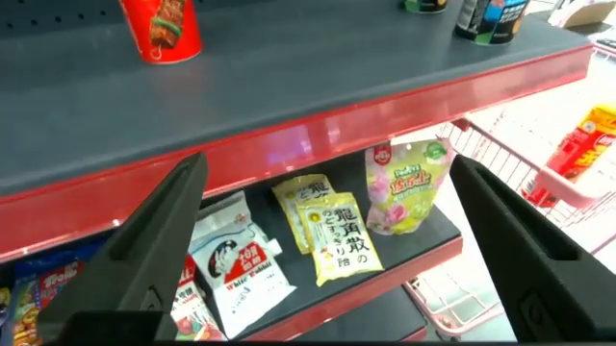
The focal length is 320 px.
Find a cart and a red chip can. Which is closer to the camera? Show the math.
Cart: pixel (448, 296), depth: about 104.0 cm
Red chip can: pixel (161, 19), depth: about 29.2 cm
Depths: 29.2 < 104.0
Closer: red chip can
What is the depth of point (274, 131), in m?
0.25
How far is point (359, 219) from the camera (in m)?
0.66
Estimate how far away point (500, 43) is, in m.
0.35
